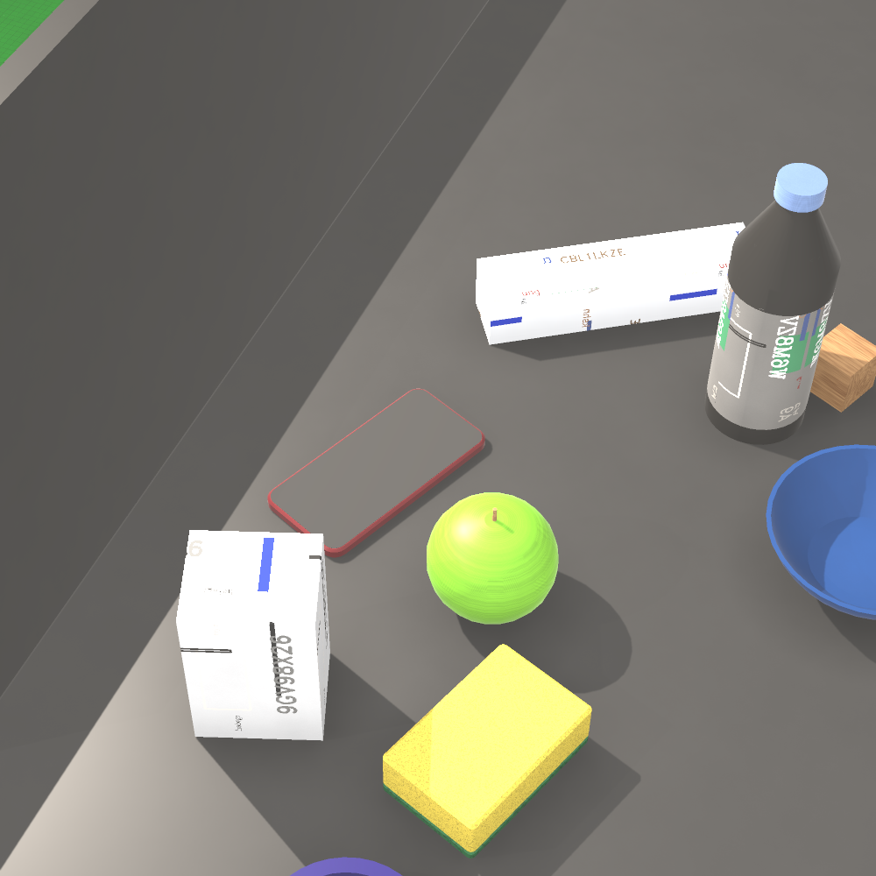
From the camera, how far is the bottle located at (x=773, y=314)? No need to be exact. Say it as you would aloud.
one hundred eleven centimetres
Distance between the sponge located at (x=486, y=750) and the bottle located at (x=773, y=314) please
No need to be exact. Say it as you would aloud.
thirty-three centimetres
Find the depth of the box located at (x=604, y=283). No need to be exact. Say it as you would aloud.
one hundred twenty-four centimetres
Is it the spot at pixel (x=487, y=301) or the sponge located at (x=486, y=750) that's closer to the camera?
the sponge located at (x=486, y=750)
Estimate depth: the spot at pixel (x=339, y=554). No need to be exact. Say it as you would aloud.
one hundred fourteen centimetres
